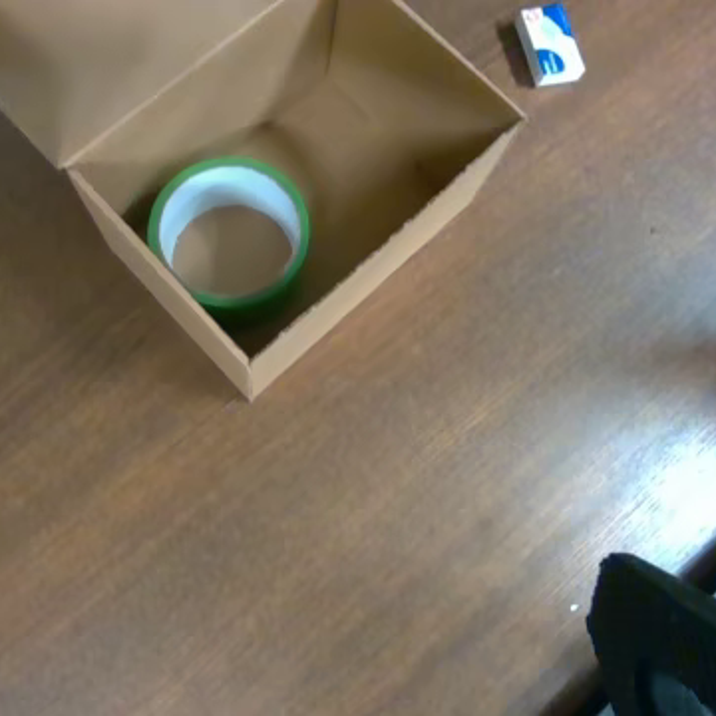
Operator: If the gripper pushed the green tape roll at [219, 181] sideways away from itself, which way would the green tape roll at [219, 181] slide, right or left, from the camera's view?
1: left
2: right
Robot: 1
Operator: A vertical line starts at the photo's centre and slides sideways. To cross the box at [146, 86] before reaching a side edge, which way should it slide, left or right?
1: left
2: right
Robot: 1
